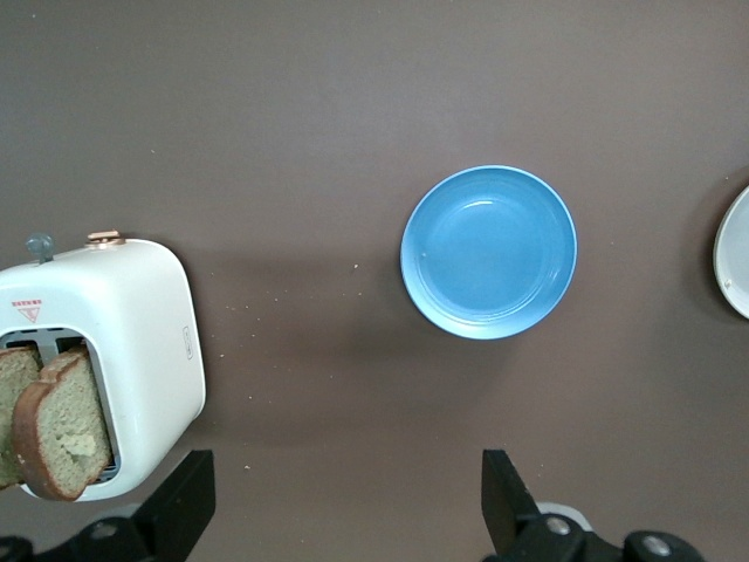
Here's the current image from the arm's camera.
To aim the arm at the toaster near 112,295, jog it 216 mm left and 35 mm up.
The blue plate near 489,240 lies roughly 399 mm from the fingertips.
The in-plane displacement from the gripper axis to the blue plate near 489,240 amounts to 137 mm right and 83 mm up.
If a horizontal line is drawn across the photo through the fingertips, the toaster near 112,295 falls above it.
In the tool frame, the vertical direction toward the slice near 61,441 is down.
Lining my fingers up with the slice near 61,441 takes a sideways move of 236 mm left.
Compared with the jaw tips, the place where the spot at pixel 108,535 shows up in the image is lower.
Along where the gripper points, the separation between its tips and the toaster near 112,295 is 223 mm.
